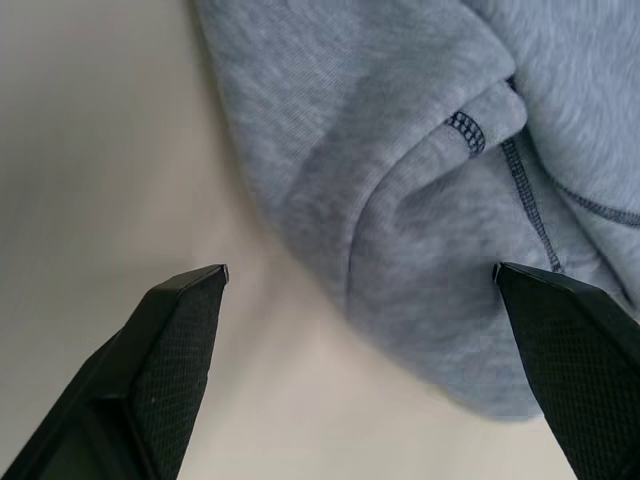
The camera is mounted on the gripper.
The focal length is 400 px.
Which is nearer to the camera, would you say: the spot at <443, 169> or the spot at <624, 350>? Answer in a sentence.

For the spot at <443, 169> versus the spot at <624, 350>, closer to the camera is the spot at <624, 350>.

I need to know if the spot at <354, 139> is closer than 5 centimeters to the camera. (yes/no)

no

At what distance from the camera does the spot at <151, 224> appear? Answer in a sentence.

The estimated depth of the spot at <151, 224> from the camera is 10.3 centimeters.

